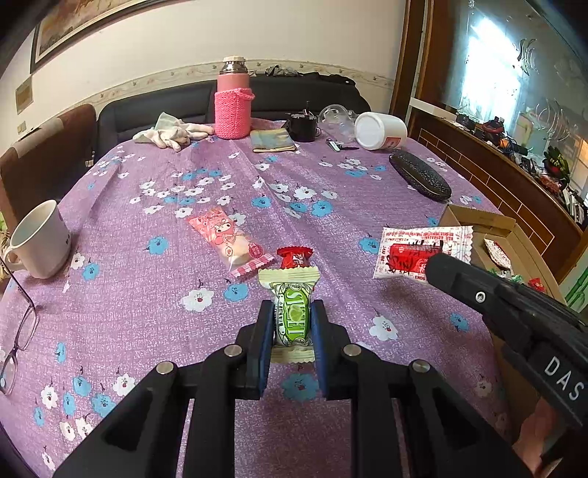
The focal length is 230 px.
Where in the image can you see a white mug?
(39, 239)

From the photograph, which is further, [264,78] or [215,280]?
[264,78]

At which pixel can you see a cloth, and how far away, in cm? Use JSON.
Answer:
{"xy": [169, 132], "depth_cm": 38.0}

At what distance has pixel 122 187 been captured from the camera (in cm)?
28.1

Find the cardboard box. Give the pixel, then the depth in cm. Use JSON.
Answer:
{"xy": [478, 221], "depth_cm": 25.5}

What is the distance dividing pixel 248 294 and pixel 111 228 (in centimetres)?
19.8

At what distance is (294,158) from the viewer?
0.370m

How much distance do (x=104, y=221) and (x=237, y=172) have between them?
0.205 meters

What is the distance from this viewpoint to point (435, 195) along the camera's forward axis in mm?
302

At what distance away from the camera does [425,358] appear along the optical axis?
0.461 ft

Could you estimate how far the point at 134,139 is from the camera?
414 mm

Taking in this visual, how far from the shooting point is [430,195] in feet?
1.006

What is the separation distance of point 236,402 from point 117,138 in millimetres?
1576

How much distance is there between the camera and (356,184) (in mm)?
316

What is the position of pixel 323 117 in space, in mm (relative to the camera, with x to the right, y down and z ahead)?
(70, -293, 448)

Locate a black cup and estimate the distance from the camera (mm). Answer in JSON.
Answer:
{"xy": [301, 127], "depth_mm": 429}

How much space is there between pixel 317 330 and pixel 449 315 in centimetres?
16.0

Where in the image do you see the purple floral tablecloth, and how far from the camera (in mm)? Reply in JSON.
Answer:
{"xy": [176, 294], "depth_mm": 168}

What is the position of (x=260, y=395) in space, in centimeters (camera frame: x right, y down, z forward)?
(-1.1, 5.1, 6.5)

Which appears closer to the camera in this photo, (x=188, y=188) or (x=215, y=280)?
(x=215, y=280)

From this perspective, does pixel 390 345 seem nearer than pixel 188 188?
Yes

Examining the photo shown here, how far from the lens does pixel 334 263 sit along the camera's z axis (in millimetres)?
201

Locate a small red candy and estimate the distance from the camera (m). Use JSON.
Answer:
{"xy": [294, 256], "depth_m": 0.187}
